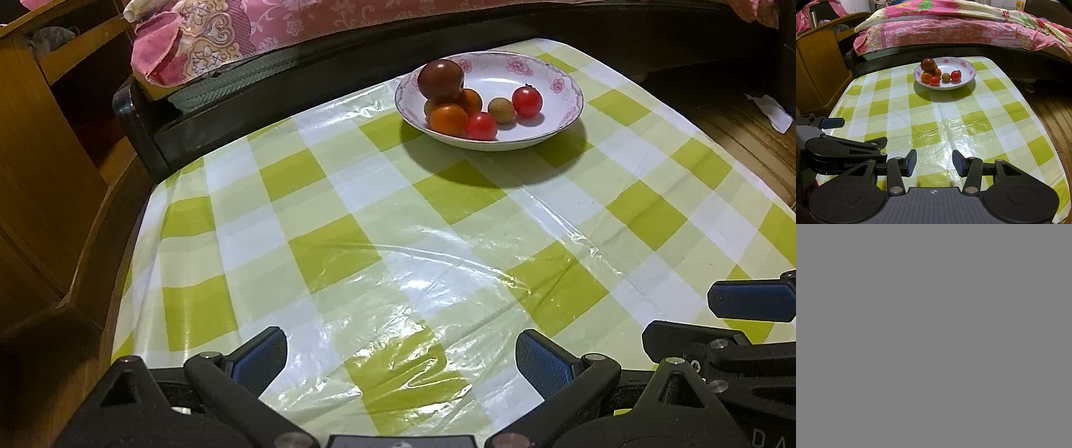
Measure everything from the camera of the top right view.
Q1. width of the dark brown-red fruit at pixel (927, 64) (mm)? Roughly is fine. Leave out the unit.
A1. 41

